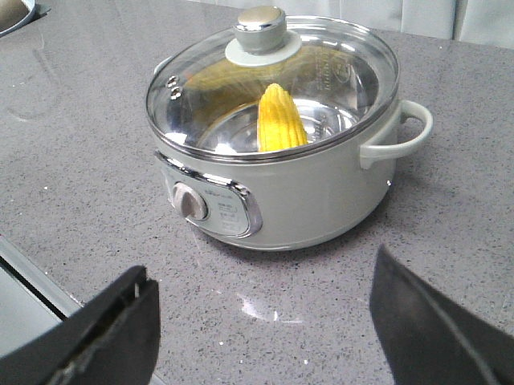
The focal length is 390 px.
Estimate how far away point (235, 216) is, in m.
0.338
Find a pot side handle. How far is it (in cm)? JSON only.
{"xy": [372, 151], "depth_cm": 31.1}
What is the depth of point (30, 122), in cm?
66.5
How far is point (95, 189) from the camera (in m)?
0.516
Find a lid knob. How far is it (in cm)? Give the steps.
Location: (259, 30)
Edge pixels: (234, 33), (286, 26)
Size in pixels = √((286 - 234)² + (33 - 26)²) = 52 px
Real size ≈ 4.5 cm
Depth = focal length · real size / size in pixels = 390 · 4.5 / 52 = 33.8 cm
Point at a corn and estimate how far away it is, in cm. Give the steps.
Location: (281, 131)
Edge pixels: (258, 119), (298, 114)
Size in pixels = √((298 - 258)² + (119 - 114)²) = 40 px
Real size ≈ 4.2 cm
Depth = focal length · real size / size in pixels = 390 · 4.2 / 40 = 41.0 cm
